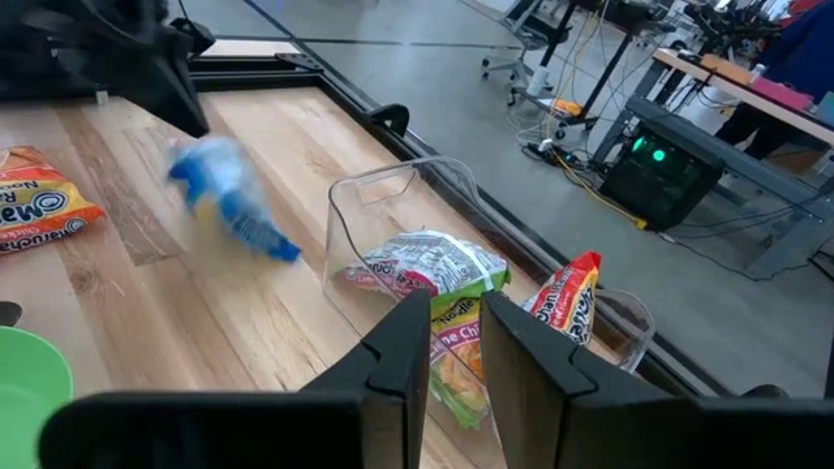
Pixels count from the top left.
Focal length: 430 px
the packet at [44, 209] forward distance from tips along the tool axis: 9.1in.
the packet at [44, 209] horizontal side vs hand: Left.
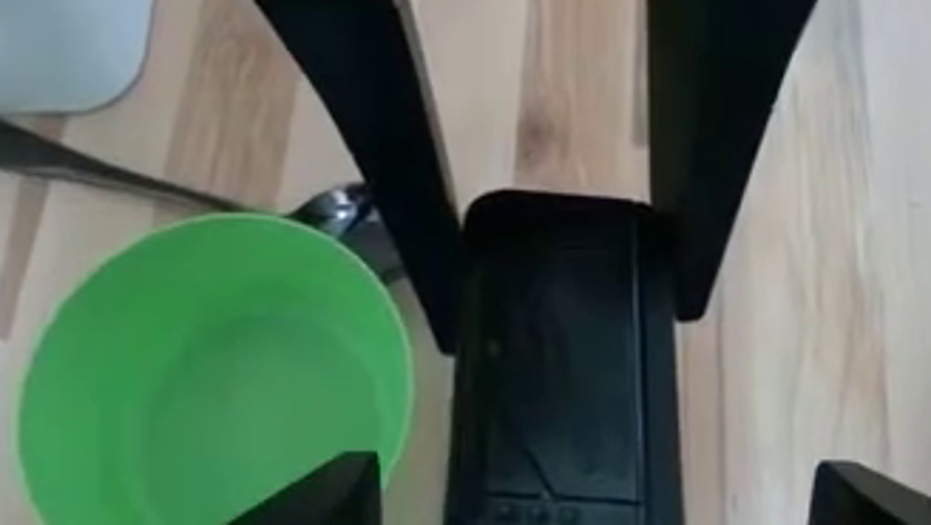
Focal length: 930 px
the green bowl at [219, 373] forward distance from tips along the tool axis: 7.8in.
the green bowl horizontal side vs hand: Left.
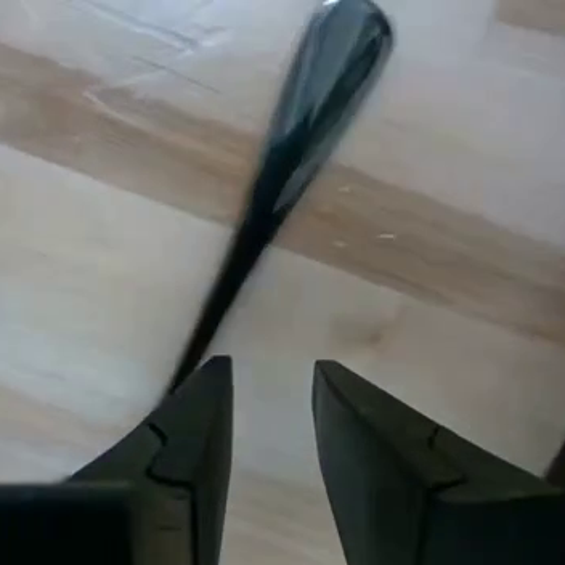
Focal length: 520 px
the black spoon forward distance from tips along the tool axis: 0.7in.
the black spoon horizontal side vs hand: Right.
